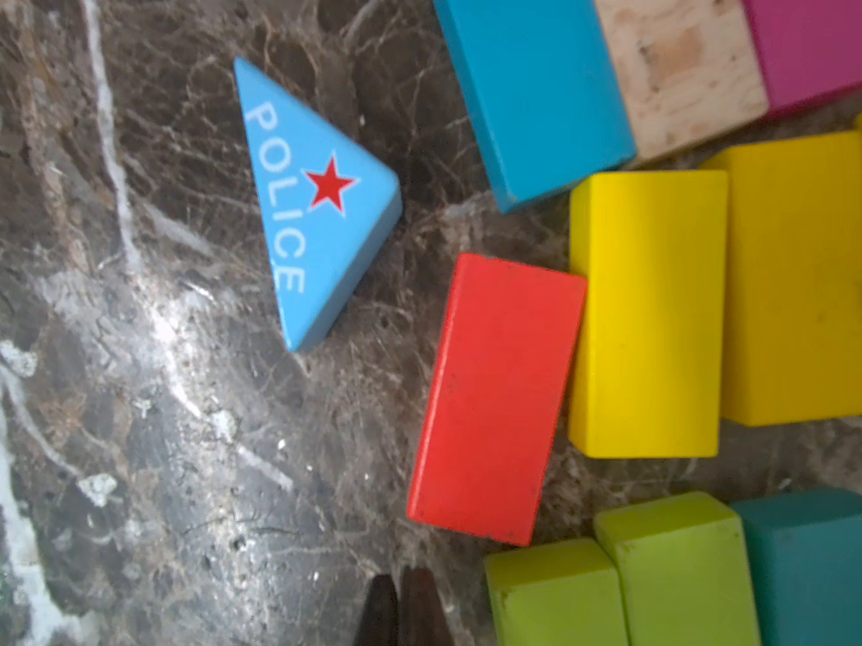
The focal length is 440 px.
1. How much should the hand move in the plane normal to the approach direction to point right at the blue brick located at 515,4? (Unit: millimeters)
Right: 24 millimeters; up: 107 millimeters.
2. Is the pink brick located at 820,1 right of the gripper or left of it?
Right.
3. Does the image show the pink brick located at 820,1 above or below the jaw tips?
Above.
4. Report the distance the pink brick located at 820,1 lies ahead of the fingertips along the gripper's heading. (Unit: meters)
0.052 meters.
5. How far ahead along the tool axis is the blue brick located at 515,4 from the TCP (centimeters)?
5.4 centimeters.
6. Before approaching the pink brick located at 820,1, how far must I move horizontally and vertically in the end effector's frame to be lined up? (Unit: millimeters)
Right: 88 millimeters; up: 107 millimeters.
